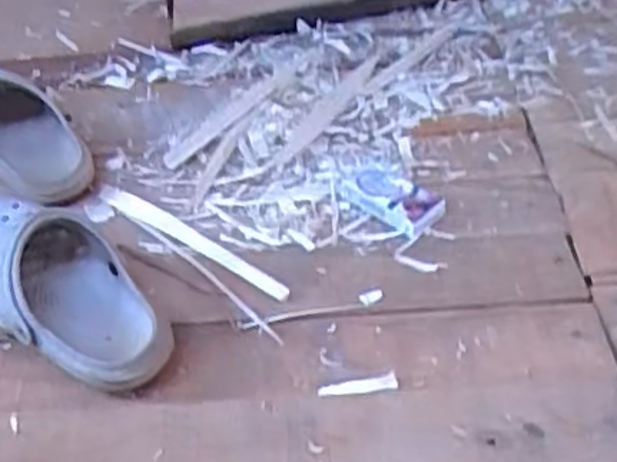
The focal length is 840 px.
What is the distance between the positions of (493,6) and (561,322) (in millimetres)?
544

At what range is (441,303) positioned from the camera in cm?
74.8

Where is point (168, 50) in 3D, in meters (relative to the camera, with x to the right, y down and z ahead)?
(-0.186, -0.239, 1.101)

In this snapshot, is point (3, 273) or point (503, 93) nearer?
point (3, 273)

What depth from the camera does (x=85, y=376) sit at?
0.666m

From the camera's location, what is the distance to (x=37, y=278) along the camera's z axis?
0.767 m

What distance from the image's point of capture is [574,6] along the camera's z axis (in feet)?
3.662

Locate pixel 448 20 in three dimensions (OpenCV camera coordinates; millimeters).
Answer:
(183, -275, 1100)

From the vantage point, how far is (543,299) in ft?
2.438

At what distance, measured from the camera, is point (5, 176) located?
874mm

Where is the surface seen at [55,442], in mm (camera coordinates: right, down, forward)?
(-199, 167, 649)

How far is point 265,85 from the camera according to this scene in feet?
3.274

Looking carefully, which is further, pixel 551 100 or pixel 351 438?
pixel 551 100

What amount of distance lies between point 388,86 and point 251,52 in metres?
0.197

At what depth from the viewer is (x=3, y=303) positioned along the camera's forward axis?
2.300 feet

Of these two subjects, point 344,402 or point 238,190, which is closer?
point 344,402

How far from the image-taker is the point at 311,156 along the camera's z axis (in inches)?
35.83

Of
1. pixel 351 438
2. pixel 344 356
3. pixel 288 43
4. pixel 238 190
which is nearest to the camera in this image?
pixel 351 438

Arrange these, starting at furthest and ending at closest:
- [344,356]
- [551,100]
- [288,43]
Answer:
1. [288,43]
2. [551,100]
3. [344,356]

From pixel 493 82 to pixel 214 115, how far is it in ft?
1.075

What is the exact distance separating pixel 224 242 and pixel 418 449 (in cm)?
29.3

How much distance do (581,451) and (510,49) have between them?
1.851ft

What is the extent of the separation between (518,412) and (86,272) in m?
0.389
